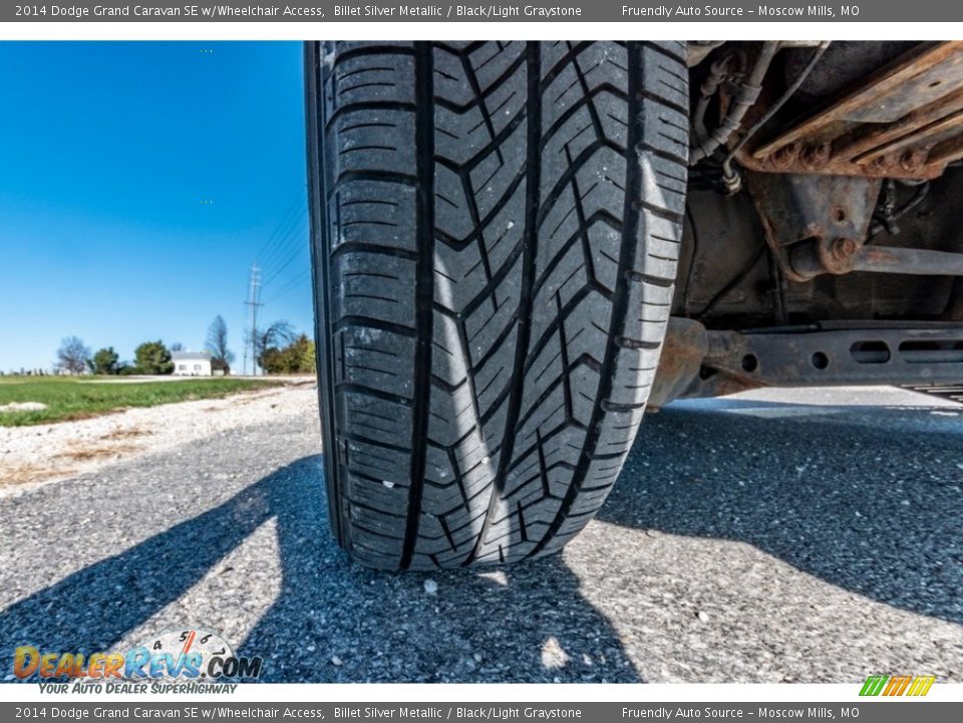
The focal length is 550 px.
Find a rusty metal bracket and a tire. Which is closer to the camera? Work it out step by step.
Rusty metal bracket: at (814, 219), depth ≈ 55.2 cm
Tire: at (487, 283), depth ≈ 34.2 cm
Compare the depths: 34.2 < 55.2
Closer to the camera: tire
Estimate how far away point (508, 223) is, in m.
0.337
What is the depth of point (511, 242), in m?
0.341
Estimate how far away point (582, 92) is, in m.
0.335
